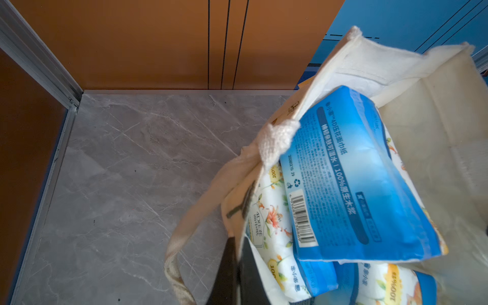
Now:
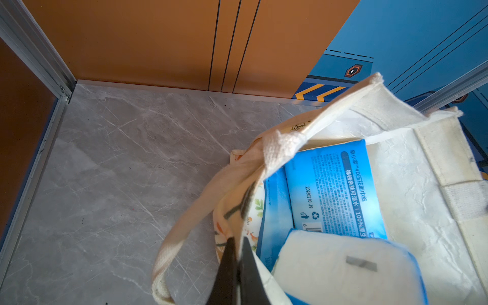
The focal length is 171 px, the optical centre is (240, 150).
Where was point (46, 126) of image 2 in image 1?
[58, 136]
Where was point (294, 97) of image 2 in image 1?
[297, 87]
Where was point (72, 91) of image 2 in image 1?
[79, 102]
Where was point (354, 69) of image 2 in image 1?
hidden
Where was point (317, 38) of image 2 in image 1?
[314, 23]
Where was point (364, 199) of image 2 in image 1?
moved
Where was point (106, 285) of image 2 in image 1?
[117, 282]
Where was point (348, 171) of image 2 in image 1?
moved
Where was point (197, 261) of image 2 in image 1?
[203, 257]
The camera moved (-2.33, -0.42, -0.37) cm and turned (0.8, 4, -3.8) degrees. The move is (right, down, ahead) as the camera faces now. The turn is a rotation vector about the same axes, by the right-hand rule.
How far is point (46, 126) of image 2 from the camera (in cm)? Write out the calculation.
Same point in image 1: (58, 136)
Lens distortion: small
With the camera's turn undone = (58, 136) rotated by (-0.8, -4, 3.8) degrees = (32, 124)
Disparity in x = 32 - 46 = -14 px
Pixels from centre = 32 - 240 = -208 px
Depth = (focal length * move right - pixels from centre * move ahead) / disparity = (171 * (-2.33) - (-208) * (-0.37)) / (-14) = (-398.43 - 76.96) / (-14) = -475.39 / (-14) = 34.0 cm
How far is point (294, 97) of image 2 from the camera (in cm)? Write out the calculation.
Same point in image 1: (297, 87)
Lens distortion: small
With the camera's turn undone = (297, 87) rotated by (-0.8, -4, 3.8) degrees = (288, 94)
Disparity in x = 288 - 294 = -6 px, too small to triangulate
Depth by eye: about 55.4 cm
